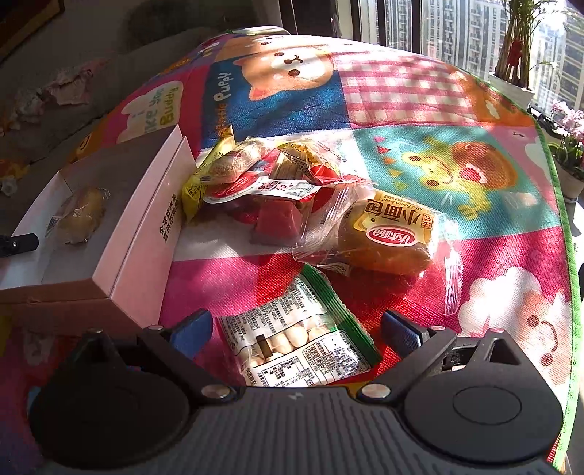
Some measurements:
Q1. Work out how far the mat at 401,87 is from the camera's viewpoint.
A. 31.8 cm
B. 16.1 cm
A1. A. 31.8 cm

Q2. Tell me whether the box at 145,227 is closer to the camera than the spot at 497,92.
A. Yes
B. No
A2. A. Yes

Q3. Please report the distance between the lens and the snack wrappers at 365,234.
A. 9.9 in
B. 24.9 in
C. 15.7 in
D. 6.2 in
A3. D. 6.2 in

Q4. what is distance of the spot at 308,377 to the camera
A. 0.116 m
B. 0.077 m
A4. A. 0.116 m

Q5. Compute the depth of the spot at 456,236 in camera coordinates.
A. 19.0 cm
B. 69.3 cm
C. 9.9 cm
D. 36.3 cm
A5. A. 19.0 cm

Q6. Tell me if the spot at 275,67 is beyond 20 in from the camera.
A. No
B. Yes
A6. A. No

